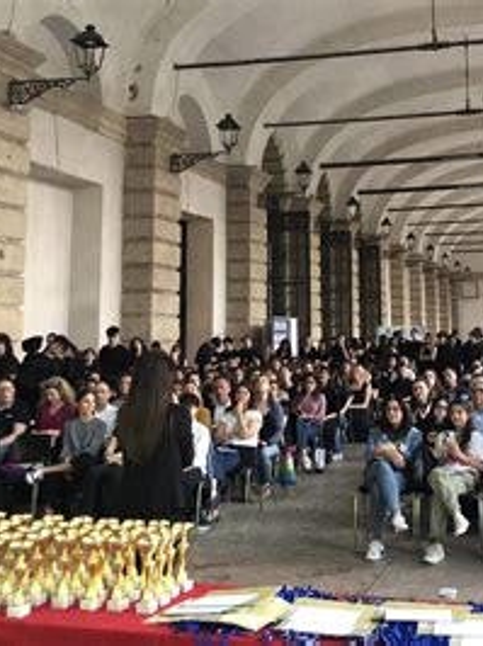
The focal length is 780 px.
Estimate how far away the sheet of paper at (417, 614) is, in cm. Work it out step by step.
Edge pixels: (382, 613), (453, 616)
Real span ~ 23.1 cm
Span in pixels = sqrt((453 - 382)**2 + (616 - 613)**2) = 71 px
Depth = focal length * real span / span in pixels = 780 * 23.1 / 71 = 253.8 cm
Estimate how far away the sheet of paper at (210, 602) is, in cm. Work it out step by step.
Edge pixels: (162, 612), (258, 594)
Real span ~ 34.1 cm
Span in pixels = sqrt((258 - 162)**2 + (612 - 594)**2) = 98 px
Depth = focal length * real span / span in pixels = 780 * 34.1 / 98 = 271.4 cm
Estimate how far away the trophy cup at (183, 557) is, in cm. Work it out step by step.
Edge pixels: (182, 522), (183, 592)
Real span ~ 26.6 cm
Span in pixels = sqrt((183 - 182)**2 + (592 - 522)**2) = 70 px
Depth = focal length * real span / span in pixels = 780 * 26.6 / 70 = 296.4 cm
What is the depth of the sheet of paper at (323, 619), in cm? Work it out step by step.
Edge pixels: (288, 613), (366, 620)
Real span ~ 25.3 cm
Span in pixels = sqrt((366 - 288)**2 + (620 - 613)**2) = 78 px
Depth = focal length * real span / span in pixels = 780 * 25.3 / 78 = 253.0 cm
